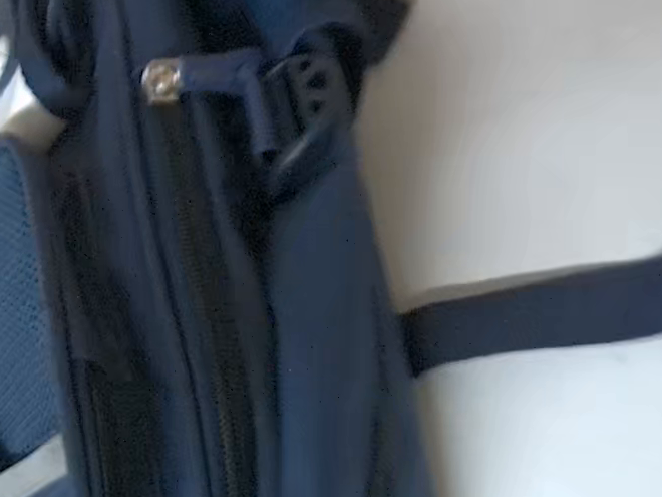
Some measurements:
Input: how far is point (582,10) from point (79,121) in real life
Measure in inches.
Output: 6.4 inches
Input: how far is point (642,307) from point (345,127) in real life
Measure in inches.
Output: 4.1 inches
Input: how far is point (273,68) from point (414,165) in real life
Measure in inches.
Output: 2.9 inches
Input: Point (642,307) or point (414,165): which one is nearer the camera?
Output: point (642,307)
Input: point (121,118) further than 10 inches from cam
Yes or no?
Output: no
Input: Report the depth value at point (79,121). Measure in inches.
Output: 8.2 inches
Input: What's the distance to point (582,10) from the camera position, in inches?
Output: 9.1 inches
